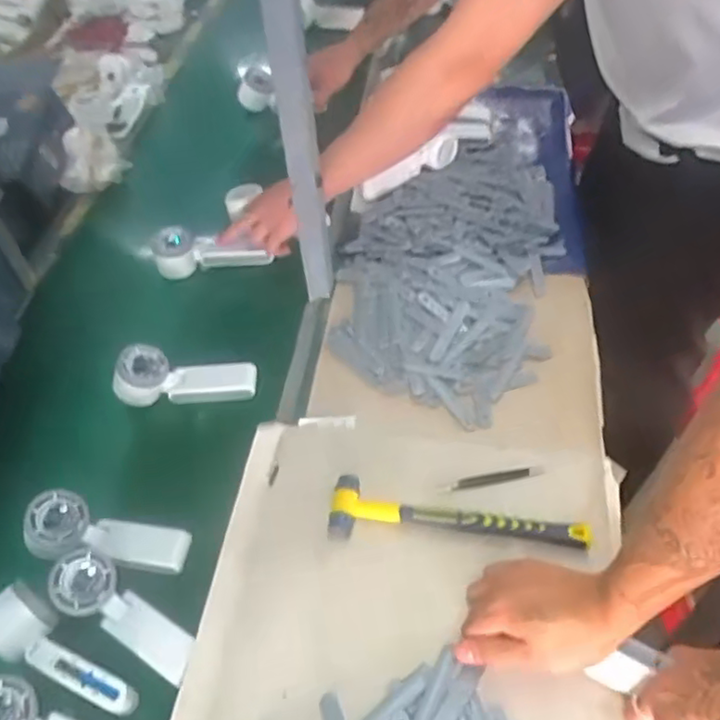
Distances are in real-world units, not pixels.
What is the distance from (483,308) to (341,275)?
0.20 metres

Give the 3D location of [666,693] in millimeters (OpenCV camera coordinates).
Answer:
(225, 245, 467)

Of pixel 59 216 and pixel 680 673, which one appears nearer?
pixel 680 673

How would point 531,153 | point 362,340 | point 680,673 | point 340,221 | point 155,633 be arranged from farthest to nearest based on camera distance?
point 531,153 → point 340,221 → point 362,340 → point 155,633 → point 680,673

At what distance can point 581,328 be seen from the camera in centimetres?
78.5

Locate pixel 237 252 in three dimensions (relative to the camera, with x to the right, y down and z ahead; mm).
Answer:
(-176, -154, 916)

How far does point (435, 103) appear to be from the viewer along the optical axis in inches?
28.10

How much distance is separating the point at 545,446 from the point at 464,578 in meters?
0.17

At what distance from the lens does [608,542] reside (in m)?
0.62

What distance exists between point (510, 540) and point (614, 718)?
0.16 metres

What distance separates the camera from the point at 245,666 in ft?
1.79

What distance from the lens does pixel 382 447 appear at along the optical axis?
68.2cm

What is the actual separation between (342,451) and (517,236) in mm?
408

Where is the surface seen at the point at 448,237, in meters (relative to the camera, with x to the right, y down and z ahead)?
(0.119, -0.166, 0.881)

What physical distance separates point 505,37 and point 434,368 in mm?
345

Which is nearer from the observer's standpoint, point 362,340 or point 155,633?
point 155,633

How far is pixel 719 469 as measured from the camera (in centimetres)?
37.4

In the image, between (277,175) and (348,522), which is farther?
(277,175)

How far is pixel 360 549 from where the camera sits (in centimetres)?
60.8

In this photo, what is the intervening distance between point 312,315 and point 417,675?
449mm

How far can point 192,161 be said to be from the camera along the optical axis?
1279 millimetres

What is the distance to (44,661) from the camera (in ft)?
1.77

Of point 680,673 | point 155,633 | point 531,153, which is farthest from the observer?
point 531,153
